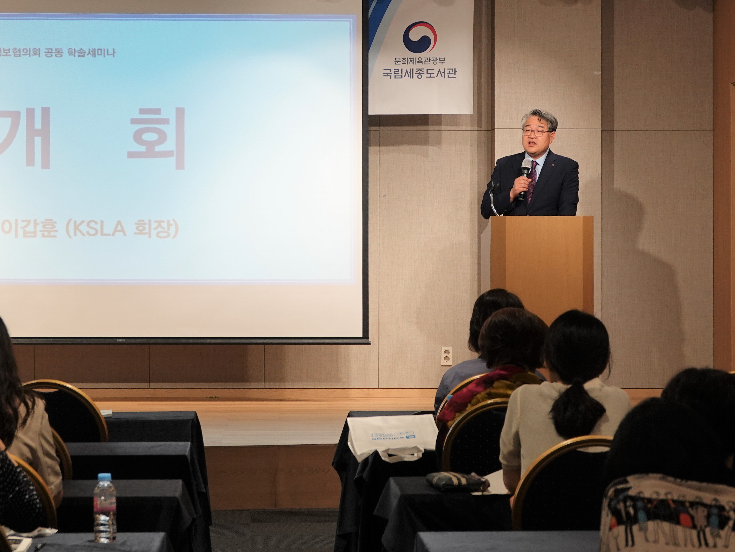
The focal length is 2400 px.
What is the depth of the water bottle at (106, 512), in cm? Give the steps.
Edge pixels: (105, 472), (104, 543)
True size ≈ 17.5 cm
Apparent size = √((105 − 104)² + (543 − 472)²) = 71 px
Depth = focal length × true size / apparent size = 2400 × 17.5 / 71 = 591.5 cm
